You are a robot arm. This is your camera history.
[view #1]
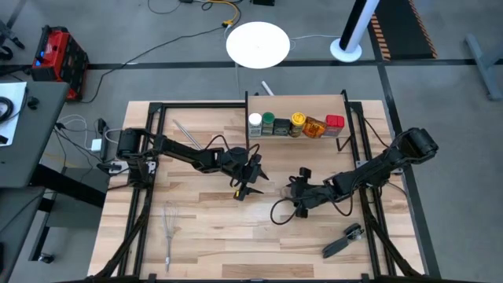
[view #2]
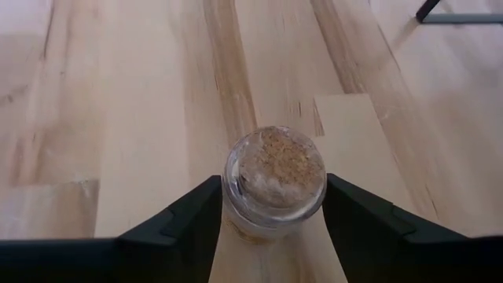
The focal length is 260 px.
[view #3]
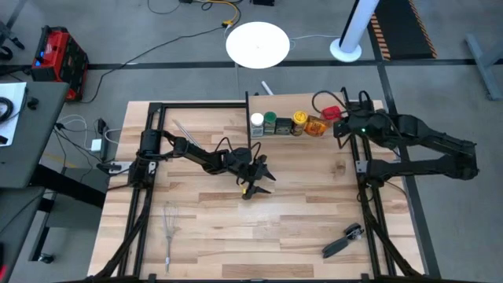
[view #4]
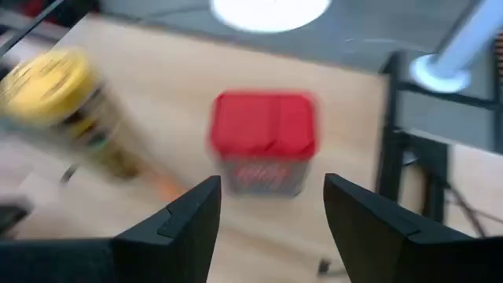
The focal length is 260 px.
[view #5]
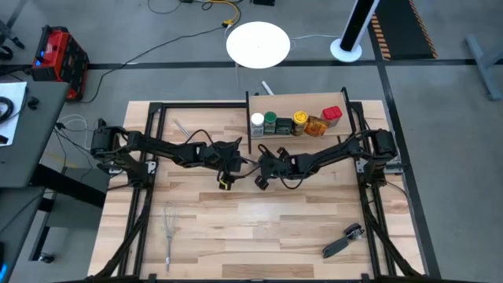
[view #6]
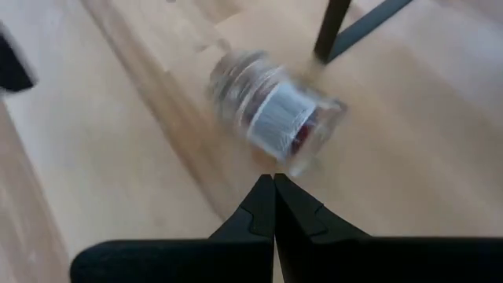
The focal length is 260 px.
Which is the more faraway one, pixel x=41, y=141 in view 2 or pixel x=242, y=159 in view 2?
pixel x=41, y=141 in view 2

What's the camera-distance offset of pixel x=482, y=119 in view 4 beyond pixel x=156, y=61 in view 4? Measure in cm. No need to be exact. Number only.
84

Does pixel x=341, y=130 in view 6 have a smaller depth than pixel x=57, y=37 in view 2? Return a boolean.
true

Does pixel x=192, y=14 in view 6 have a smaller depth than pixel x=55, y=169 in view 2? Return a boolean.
false

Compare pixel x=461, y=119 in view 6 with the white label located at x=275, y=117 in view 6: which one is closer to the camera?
white label located at x=275, y=117 in view 6

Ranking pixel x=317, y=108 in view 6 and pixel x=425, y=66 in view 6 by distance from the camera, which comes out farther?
pixel x=425, y=66 in view 6

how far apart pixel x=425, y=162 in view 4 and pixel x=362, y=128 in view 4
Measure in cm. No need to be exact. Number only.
10

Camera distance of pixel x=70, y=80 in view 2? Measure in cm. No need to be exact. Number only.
16

